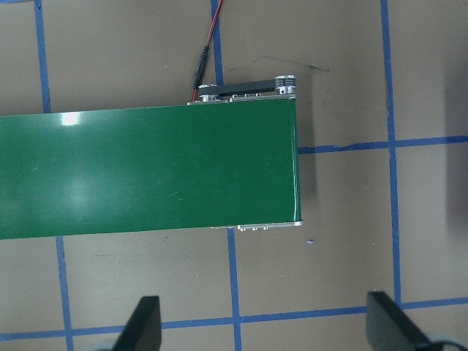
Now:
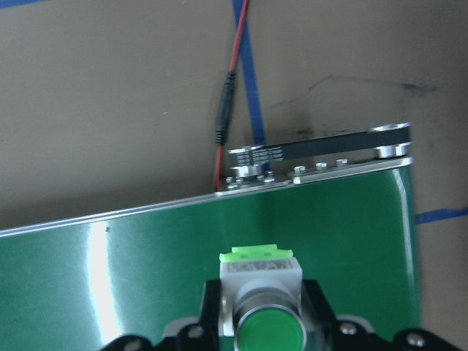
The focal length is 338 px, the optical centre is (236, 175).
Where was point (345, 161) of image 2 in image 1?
[260, 94]
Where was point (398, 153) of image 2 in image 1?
[288, 91]
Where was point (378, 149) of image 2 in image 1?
[278, 89]
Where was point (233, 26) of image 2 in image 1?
[211, 21]
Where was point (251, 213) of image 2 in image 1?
[204, 115]
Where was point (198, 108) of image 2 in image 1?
[185, 66]
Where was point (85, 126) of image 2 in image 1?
[117, 69]
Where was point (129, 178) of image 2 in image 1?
[138, 103]
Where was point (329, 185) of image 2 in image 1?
[248, 104]
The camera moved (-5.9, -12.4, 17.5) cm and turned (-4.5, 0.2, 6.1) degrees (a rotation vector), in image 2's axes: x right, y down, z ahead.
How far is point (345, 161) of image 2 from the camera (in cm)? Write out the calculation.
In image 1: (260, 94)
Lens distortion: small
With the camera's turn undone = (260, 94) rotated by (4.5, -0.2, -6.1) degrees = (249, 63)
Parallax in y = 63 - 161 = -98 px
Pixels from centre = 63 - 175 = -112 px
Depth = (focal length × move down - pixels from centre × move ahead) / parallax = (338 × (-12.4) - (-112) × 17.5) / (-98) = (-4191.2 - (-1960)) / (-98) = -2231.2 / (-98) = 22.8 cm
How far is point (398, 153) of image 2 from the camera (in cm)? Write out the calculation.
In image 1: (288, 91)
Lens distortion: small
With the camera's turn undone = (288, 91) rotated by (4.5, -0.2, -6.1) degrees = (277, 57)
Parallax in x = 277 - 398 = -121 px
Pixels from centre = 277 - 236 = 41 px
Depth = (focal length × move right - pixels from centre × move ahead) / parallax = (338 × (-5.9) - 41 × 17.5) / (-121) = (-1994.2 - 717.5) / (-121) = -2711.7 / (-121) = 22.4 cm
